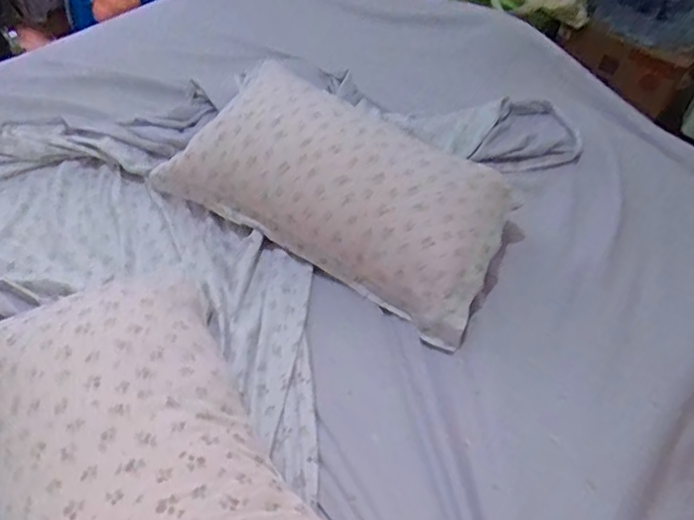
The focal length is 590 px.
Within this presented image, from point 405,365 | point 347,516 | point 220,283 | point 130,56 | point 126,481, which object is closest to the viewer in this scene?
point 126,481

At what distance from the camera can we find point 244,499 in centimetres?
68.5

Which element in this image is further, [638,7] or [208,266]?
[638,7]

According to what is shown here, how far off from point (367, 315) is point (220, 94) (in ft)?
2.130

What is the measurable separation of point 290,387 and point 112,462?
33.0 cm

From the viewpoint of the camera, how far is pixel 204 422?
0.749 metres

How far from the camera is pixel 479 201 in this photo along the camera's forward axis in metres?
1.158

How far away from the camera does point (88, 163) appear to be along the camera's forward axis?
4.312ft

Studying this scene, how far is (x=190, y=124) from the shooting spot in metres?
1.396

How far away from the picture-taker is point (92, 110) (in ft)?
4.658

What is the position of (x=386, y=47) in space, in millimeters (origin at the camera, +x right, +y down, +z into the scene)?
(108, -584, 1616)

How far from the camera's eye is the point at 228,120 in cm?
114.9

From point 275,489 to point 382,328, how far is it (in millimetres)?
393

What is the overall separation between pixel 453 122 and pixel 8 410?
1.061 meters

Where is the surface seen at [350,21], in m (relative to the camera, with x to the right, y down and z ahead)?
(0.010, -0.665, 1.637)

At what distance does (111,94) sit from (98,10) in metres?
1.226

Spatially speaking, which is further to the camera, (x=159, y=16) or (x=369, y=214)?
(x=159, y=16)

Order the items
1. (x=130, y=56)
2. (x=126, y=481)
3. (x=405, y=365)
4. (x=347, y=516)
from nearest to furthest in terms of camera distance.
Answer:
(x=126, y=481)
(x=347, y=516)
(x=405, y=365)
(x=130, y=56)

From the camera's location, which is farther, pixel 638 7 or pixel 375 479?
pixel 638 7

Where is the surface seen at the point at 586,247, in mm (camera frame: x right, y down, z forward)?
(550, -29, 1373)

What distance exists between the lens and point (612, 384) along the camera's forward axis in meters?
1.043

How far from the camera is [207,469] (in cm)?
69.3

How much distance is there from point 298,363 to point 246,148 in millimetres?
423
